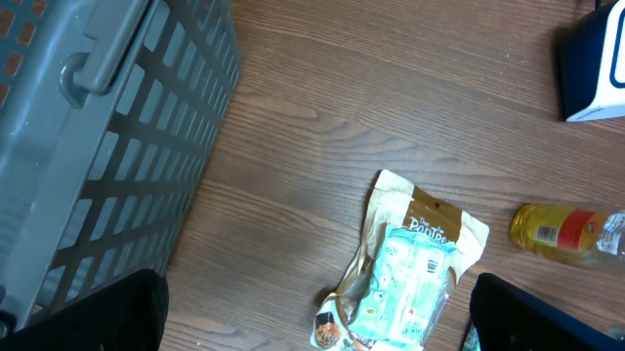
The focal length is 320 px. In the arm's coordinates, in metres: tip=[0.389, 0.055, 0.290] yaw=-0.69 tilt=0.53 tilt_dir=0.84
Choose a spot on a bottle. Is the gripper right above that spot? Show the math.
Bottle: pixel (569, 234)
Where the gripper would land: (305, 221)
Gap right in the picture ~ 0.264 m
Gap up in the picture ~ -0.005 m
Picture right, in the arm's axes = (cos(yaw), sin(yaw)) = (cos(-0.69), sin(-0.69)) = (0.771, -0.637)
Picture up, in the arm's axes = (-sin(yaw), cos(yaw)) = (0.637, 0.771)
Move = gap right * picture right + gap up * picture up = 0.264 * (0.771, -0.637) + (-0.005) * (0.637, 0.771) = (0.200, -0.172) m
Goal = tip + move = (0.389, 0.055) + (0.200, -0.172) = (0.589, -0.117) m
Distance to move = sqrt(0.200**2 + (-0.172)**2) = 0.264 m
Lined up (within 0.02 m)? 0.264 >= 0.02, so no
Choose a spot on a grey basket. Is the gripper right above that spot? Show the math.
Grey basket: pixel (118, 84)
Where the gripper would land: (305, 221)
Gap right in the picture ~ -0.086 m
Gap up in the picture ~ 0.076 m
Picture right, in the arm's axes = (cos(yaw), sin(yaw)) = (cos(-0.69), sin(-0.69)) = (0.771, -0.637)
Picture up, in the arm's axes = (-sin(yaw), cos(yaw)) = (0.637, 0.771)
Move = gap right * picture right + gap up * picture up = -0.086 * (0.771, -0.637) + 0.076 * (0.637, 0.771) = (-0.018, 0.113) m
Goal = tip + move = (0.389, 0.055) + (-0.018, 0.113) = (0.371, 0.168) m
Distance to move = sqrt((-0.018)**2 + 0.113**2) = 0.114 m
Lined up (within 0.02 m)? 0.114 >= 0.02, so no
